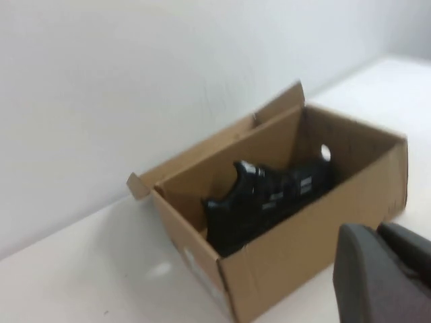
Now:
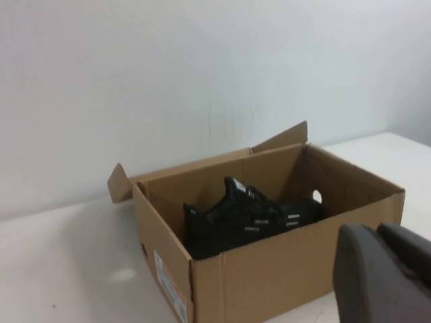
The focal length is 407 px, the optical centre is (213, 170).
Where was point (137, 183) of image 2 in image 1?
[154, 187]
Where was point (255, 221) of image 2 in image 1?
[270, 197]
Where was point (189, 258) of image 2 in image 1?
[216, 258]
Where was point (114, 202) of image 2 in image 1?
[136, 198]
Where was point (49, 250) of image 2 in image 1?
[90, 259]
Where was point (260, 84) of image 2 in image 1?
[248, 48]
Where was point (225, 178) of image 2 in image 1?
[234, 163]
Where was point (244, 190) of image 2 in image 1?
[254, 171]
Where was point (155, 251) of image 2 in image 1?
[185, 248]
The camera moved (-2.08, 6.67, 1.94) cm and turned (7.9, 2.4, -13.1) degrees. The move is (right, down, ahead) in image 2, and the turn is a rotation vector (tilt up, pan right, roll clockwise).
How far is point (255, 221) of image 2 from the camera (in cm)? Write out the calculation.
Match in image 1: (270, 197)
Lens distortion: small
Corrected for the turn = (270, 197) rotated by (-7.9, -2.4, 13.1) degrees = (240, 264)
Shift in y = 264 - 221 = 43 px
Pixels from centre = 264 - 170 = 94 px
Depth = (focal length * move down - pixels from centre * move ahead) / shift = (407 * 6.67 - 94 * 1.94) / 43 = (2714.69 - 182.36) / 43 = 2532.33 / 43 = 58.9 cm
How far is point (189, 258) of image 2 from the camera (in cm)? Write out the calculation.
Match in image 1: (216, 258)
Lens distortion: small
Corrected for the turn = (216, 258) rotated by (-7.9, -2.4, 13.1) degrees = (171, 315)
Shift in y = 315 - 258 = 57 px
Pixels from centre = 315 - 170 = 145 px
Depth = (focal length * move down - pixels from centre * move ahead) / shift = (407 * 6.67 - 145 * 1.94) / 57 = (2714.69 - 281.3) / 57 = 2433.39 / 57 = 42.7 cm
